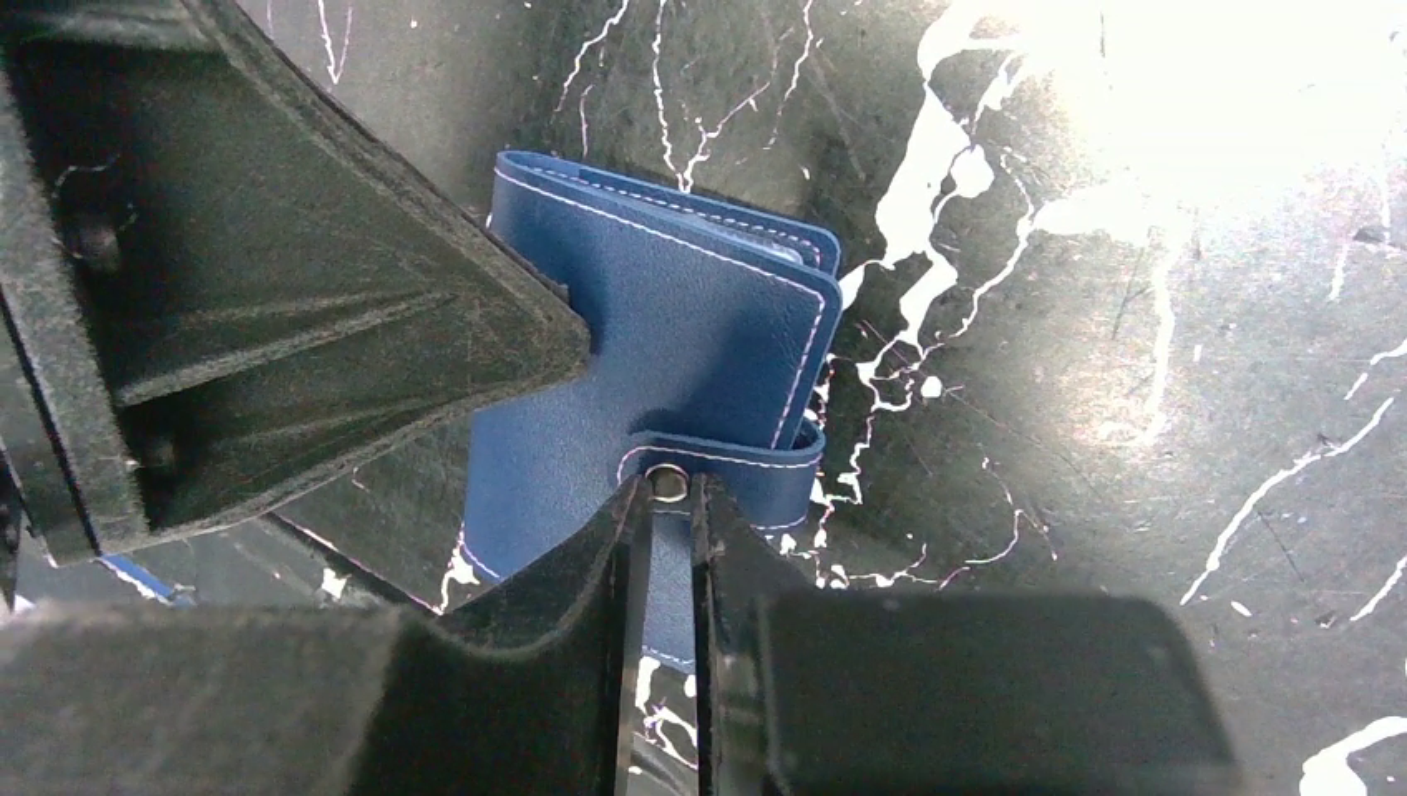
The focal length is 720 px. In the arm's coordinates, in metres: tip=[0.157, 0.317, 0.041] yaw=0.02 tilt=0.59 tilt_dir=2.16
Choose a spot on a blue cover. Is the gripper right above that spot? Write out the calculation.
Blue cover: pixel (696, 277)
Going straight down, the gripper lands at: (675, 479)
Gap right in the picture ≈ 0.004 m
Gap up in the picture ≈ 0.043 m
Picture right, in the arm's axes = (cos(yaw), sin(yaw)) = (cos(0.02), sin(0.02)) = (1.000, 0.020)
Picture up, in the arm's axes = (-sin(yaw), cos(yaw)) = (-0.020, 1.000)
Move = gap right × picture right + gap up × picture up = 0.004 × (1.000, 0.020) + 0.043 × (-0.020, 1.000) = (0.003, 0.043) m
Target = tip + move = (0.157, 0.317) + (0.003, 0.043) = (0.160, 0.360) m
Distance to move = √(0.003² + 0.043²) = 0.043 m
Lined up (within 0.02 m)? 0.043 ≥ 0.02, so no
